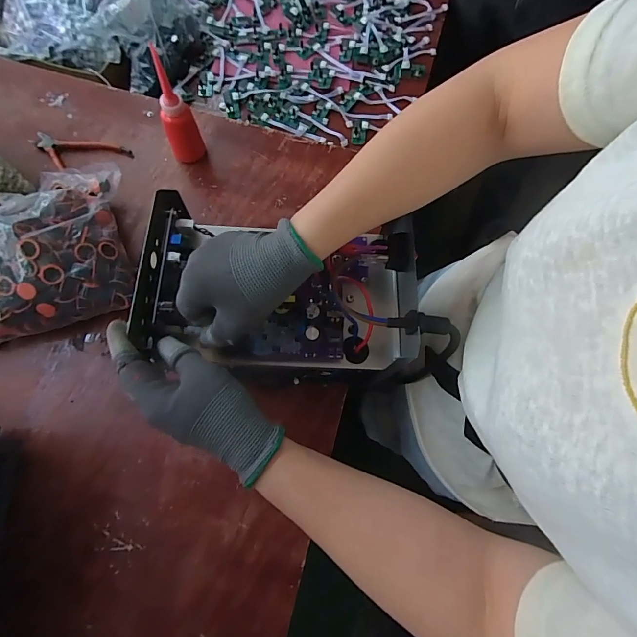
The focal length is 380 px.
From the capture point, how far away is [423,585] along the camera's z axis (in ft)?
0.837

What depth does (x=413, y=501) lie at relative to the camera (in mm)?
290

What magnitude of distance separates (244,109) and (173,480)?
2.132 ft

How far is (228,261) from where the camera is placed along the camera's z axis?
0.286 m

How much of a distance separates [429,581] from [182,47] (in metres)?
0.907

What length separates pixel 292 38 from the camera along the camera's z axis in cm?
76.2

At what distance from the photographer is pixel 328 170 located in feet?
1.887

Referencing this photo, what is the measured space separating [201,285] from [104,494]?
0.313 meters

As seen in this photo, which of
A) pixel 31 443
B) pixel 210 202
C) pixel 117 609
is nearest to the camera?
pixel 117 609

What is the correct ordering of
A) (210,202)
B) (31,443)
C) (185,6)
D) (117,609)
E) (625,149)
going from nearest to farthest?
(625,149), (117,609), (31,443), (210,202), (185,6)

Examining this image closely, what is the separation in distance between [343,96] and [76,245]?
558mm

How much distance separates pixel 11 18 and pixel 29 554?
2.833 feet

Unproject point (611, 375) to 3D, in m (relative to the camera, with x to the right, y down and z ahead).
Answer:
(0.143, 0.027, 0.186)

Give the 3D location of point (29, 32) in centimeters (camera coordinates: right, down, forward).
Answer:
(-51.4, -51.0, 64.8)

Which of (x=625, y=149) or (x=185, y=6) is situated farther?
(x=185, y=6)

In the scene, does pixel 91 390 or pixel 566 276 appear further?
pixel 91 390

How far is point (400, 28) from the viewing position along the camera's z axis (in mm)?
778

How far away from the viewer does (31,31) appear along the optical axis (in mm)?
648

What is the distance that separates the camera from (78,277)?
443 millimetres

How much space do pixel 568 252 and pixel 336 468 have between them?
0.701 feet

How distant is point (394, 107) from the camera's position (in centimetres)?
73.0

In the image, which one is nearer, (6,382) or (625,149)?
(625,149)

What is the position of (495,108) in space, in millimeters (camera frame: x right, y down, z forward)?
(123, -147, 257)
